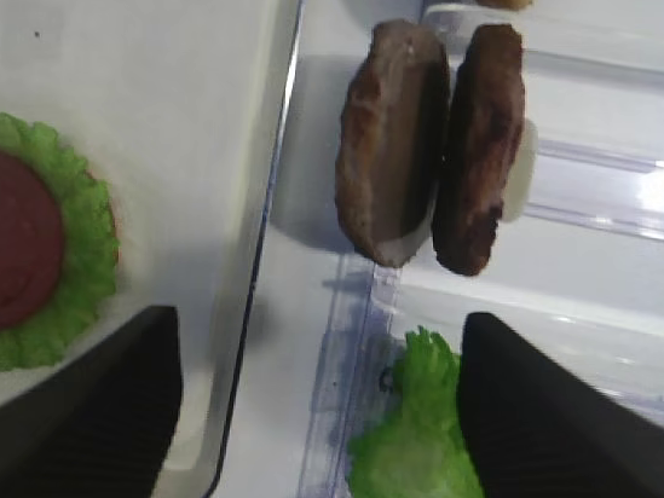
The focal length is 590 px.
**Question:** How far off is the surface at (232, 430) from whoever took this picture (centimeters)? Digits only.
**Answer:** 29.7

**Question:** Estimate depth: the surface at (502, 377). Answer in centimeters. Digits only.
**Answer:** 9.9

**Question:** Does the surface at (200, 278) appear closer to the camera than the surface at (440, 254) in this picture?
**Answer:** No.

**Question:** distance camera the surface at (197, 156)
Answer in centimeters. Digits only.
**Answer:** 27.8

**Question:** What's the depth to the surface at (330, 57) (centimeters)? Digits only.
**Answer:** 26.9

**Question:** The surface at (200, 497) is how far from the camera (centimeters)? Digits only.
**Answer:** 28.9

